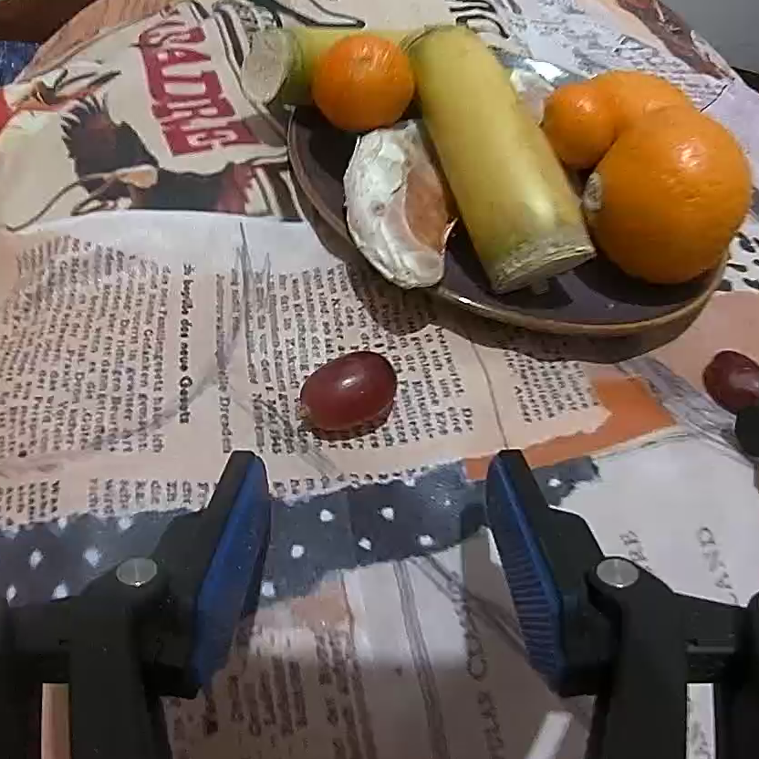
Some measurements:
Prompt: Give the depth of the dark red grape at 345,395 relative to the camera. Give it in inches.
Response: ~5.7 inches.

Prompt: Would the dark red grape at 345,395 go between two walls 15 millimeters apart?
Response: No.

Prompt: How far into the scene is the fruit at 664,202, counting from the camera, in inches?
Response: ~6.3 inches.

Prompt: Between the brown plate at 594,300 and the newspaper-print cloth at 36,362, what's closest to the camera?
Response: The newspaper-print cloth.

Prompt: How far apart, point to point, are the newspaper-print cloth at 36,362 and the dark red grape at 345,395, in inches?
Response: ~3.6 inches.

